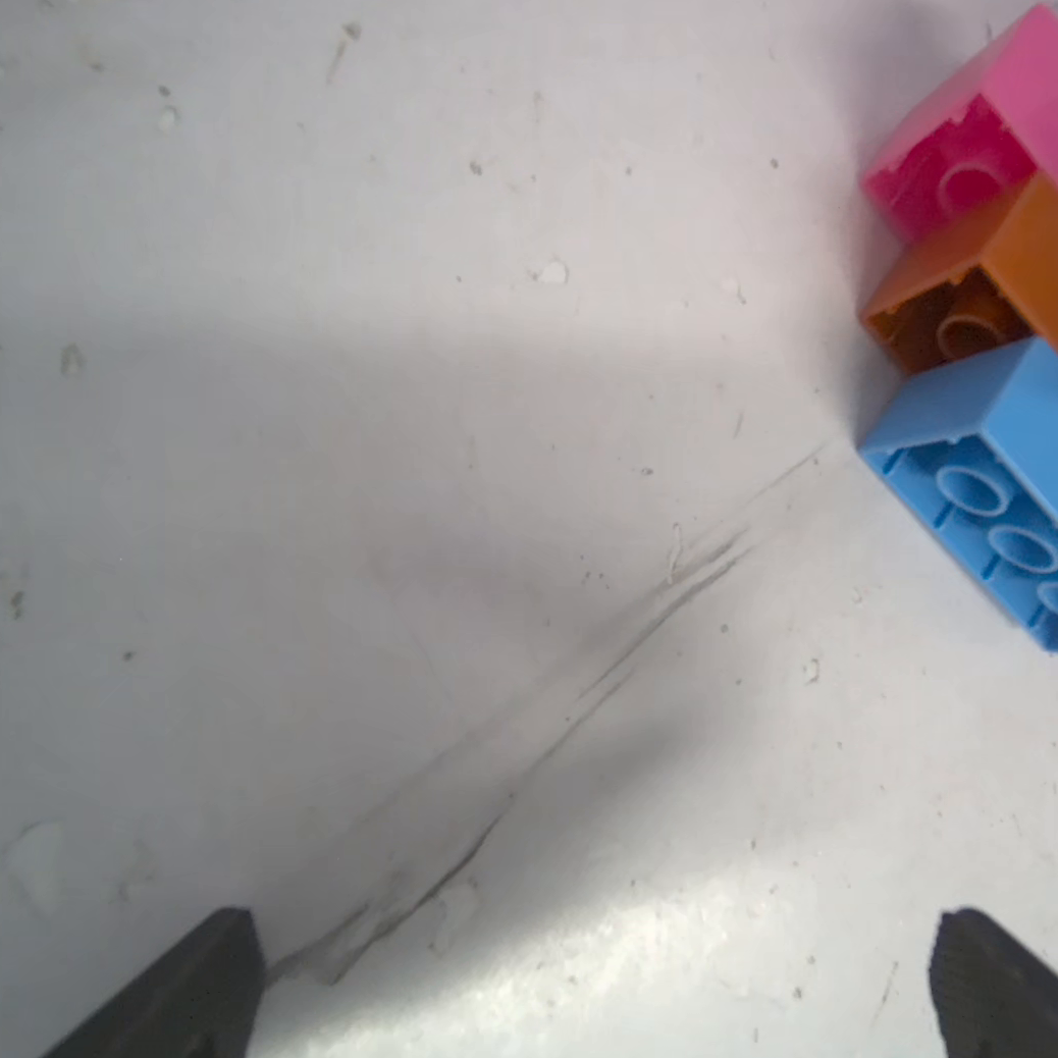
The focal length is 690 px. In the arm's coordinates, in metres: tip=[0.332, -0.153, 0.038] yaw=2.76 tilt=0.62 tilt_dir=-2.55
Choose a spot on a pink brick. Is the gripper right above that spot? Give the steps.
Pink brick: pixel (1025, 113)
Where the gripper would land: (559, 885)
Gap right in the image: about 0.068 m
Gap up in the image: about 0.119 m
Image right, in the arm's axes = (cos(yaw), sin(yaw)) = (cos(2.76), sin(2.76)) = (-0.928, 0.372)
Image up, in the arm's axes = (-sin(yaw), cos(yaw)) = (-0.372, -0.928)
Move = gap right * image right + gap up * image up = 0.068 * (-0.928, 0.372) + 0.119 * (-0.372, -0.928) = (-0.107, -0.085) m
Goal = tip + move = (0.332, -0.153) + (-0.107, -0.085) = (0.225, -0.238) m
Length of the move = sqrt((-0.107)^2 + (-0.085)^2) = 0.137 m
Lined up (within 0.02 m)? 0.137 >= 0.02, so no
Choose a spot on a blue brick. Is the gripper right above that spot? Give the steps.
Blue brick: pixel (1005, 457)
Where the gripper would land: (559, 885)
Gap right in the image: about 0.064 m
Gap up in the image: about 0.066 m
Image right, in the arm's axes = (cos(yaw), sin(yaw)) = (cos(2.76), sin(2.76)) = (-0.928, 0.372)
Image up, in the arm's axes = (-sin(yaw), cos(yaw)) = (-0.372, -0.928)
Move = gap right * image right + gap up * image up = 0.064 * (-0.928, 0.372) + 0.066 * (-0.372, -0.928) = (-0.084, -0.037) m
Goal = tip + move = (0.332, -0.153) + (-0.084, -0.037) = (0.248, -0.190) m
Length of the move = sqrt((-0.084)^2 + (-0.037)^2) = 0.092 m
Lined up (within 0.02 m)? 0.092 >= 0.02, so no
